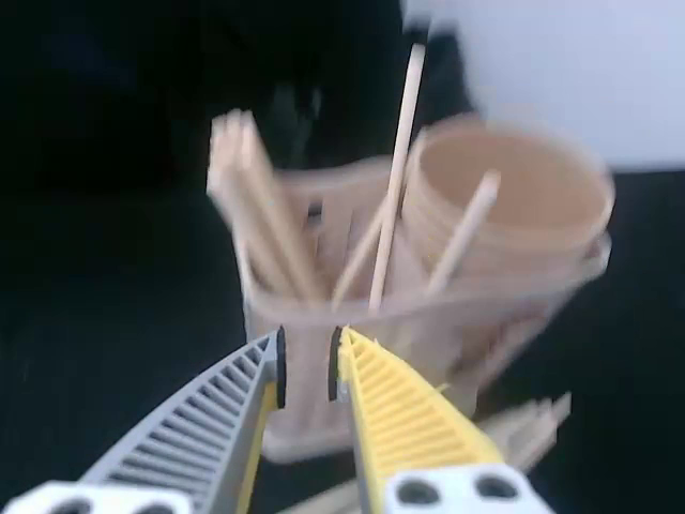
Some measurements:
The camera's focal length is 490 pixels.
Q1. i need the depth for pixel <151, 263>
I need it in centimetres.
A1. 35.3

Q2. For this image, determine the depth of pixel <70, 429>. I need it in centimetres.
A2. 27.2

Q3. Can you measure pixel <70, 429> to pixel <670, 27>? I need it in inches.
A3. 26.3

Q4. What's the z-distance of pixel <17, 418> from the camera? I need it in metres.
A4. 0.277

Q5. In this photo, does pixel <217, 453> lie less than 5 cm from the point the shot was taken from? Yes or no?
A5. no

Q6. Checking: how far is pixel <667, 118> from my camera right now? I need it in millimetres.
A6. 541

